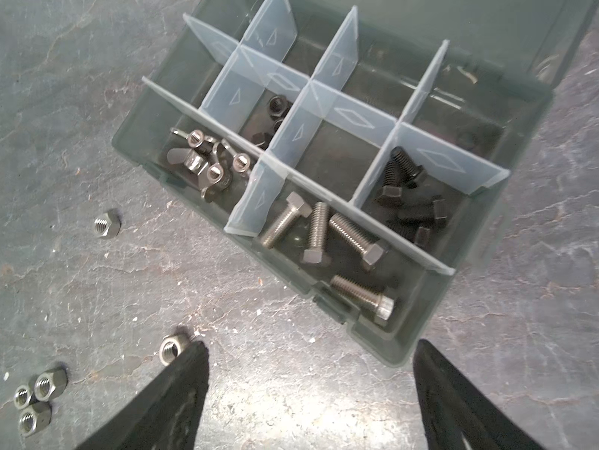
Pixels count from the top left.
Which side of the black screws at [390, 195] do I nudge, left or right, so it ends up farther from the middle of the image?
Left

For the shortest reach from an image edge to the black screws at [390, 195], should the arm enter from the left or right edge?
Right

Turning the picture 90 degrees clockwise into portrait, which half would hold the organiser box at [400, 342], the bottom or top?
Bottom

